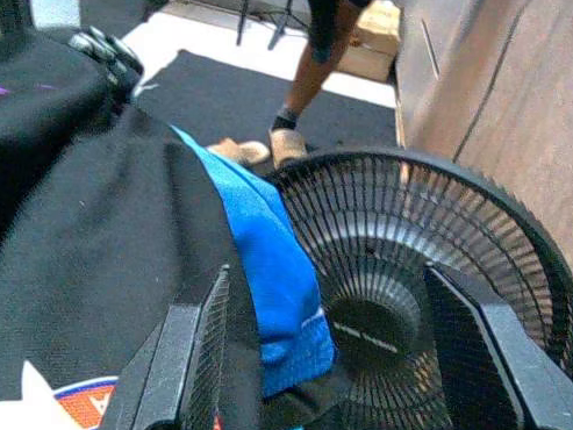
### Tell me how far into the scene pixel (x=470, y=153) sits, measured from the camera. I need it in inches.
35.7 in

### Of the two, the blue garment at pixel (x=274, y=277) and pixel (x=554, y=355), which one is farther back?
pixel (x=554, y=355)

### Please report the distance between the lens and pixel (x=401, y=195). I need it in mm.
366 mm

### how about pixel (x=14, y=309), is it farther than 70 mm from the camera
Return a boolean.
true

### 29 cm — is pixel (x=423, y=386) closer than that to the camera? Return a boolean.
false

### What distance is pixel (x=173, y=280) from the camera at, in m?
0.140 m

